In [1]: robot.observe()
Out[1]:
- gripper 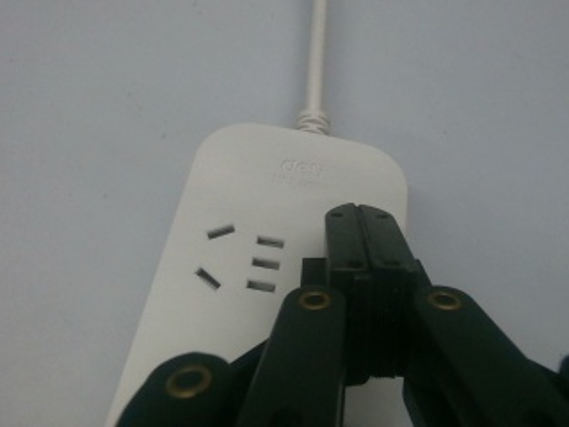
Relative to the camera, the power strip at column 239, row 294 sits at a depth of 11 centimeters.
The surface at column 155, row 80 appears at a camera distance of 17 centimeters.
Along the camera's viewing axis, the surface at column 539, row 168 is 17 centimeters out.
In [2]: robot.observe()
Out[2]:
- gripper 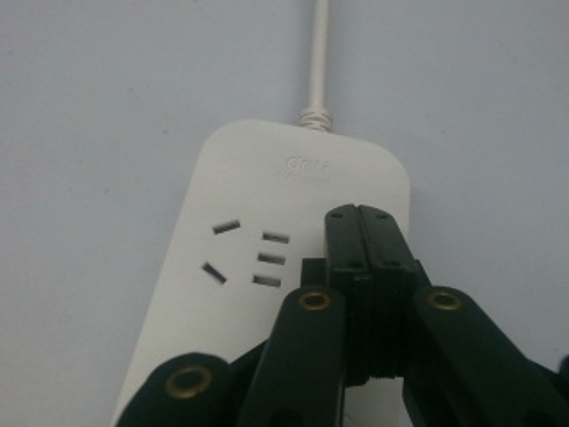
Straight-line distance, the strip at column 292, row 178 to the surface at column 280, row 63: 8 centimeters.
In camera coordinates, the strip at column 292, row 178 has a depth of 12 centimeters.
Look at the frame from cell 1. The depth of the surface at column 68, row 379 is 12 centimeters.
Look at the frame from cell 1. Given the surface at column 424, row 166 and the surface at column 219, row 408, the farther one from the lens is the surface at column 424, row 166.
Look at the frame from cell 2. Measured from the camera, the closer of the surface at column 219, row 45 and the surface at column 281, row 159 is the surface at column 281, row 159.
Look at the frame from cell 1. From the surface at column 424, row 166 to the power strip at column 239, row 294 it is 10 centimeters.
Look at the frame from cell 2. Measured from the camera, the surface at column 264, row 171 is 13 centimeters away.
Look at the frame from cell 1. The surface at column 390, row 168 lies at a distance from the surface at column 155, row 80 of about 11 centimeters.
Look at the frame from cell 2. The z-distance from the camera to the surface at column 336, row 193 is 12 centimeters.
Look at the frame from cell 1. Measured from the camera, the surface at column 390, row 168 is 13 centimeters away.
